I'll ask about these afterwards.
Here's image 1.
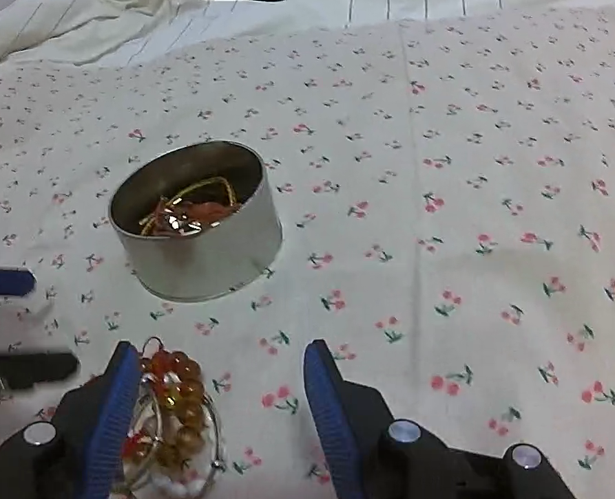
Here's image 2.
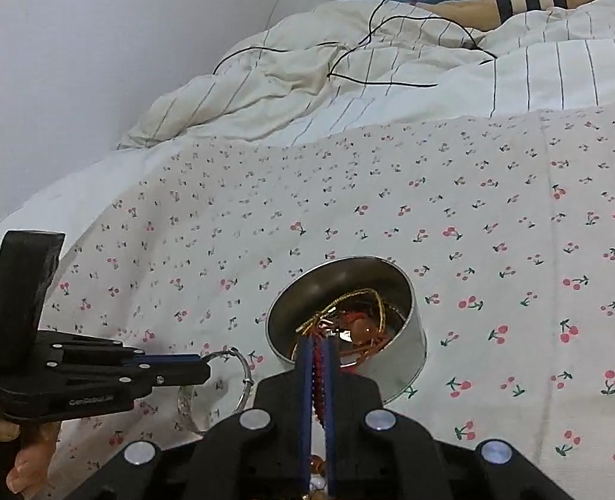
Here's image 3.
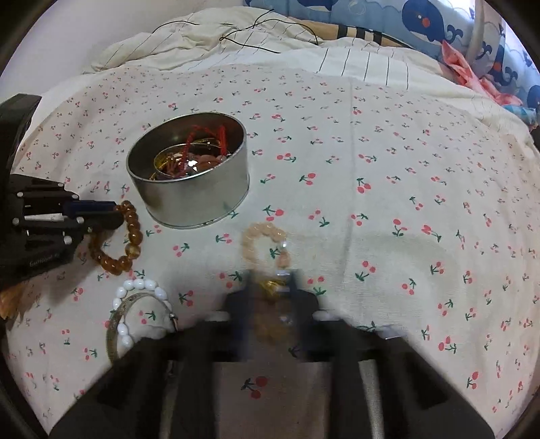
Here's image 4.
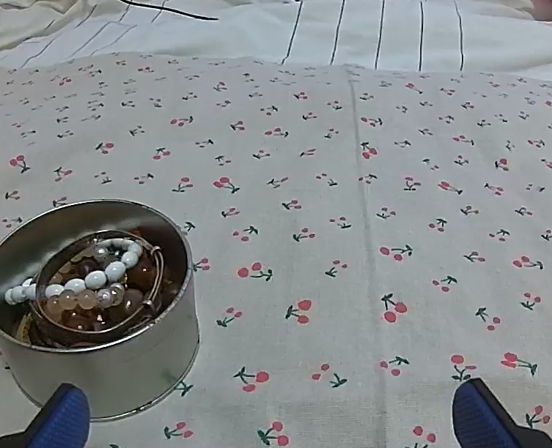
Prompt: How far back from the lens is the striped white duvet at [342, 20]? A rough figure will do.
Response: About 553 millimeters.

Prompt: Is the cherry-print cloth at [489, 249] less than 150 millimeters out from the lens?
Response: No.

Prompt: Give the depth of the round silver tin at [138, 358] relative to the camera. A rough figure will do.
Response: About 159 millimeters.

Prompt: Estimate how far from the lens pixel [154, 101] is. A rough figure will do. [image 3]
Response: About 276 millimeters.

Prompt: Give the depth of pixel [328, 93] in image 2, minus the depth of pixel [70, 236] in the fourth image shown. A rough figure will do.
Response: 558 millimeters.

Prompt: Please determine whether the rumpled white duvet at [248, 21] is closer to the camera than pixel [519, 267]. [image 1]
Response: No.

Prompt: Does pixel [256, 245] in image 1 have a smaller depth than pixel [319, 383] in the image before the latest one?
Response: No.

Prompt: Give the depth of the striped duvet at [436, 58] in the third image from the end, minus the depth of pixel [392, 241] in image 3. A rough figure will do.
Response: 530 millimeters.

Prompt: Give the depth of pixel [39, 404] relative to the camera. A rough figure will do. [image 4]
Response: About 167 millimeters.

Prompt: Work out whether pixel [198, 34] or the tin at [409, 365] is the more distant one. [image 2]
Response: Pixel [198, 34].

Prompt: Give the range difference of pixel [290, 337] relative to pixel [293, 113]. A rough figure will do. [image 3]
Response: About -133 millimeters.

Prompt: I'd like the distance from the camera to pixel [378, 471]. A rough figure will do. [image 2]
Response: About 65 millimeters.

